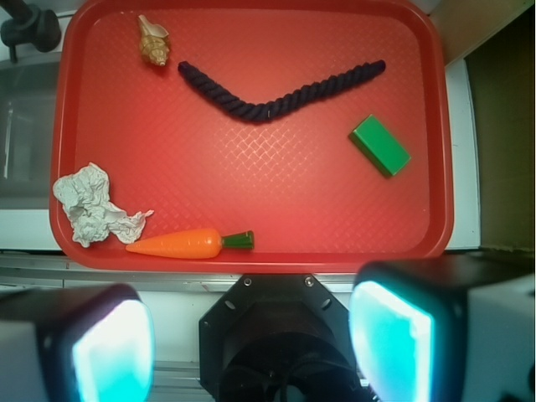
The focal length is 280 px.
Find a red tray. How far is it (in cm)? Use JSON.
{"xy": [252, 260], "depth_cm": 27.1}
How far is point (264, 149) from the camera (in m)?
0.28
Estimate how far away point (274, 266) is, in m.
0.27
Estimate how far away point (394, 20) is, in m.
0.30
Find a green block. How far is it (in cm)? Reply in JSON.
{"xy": [380, 144], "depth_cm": 27.3}
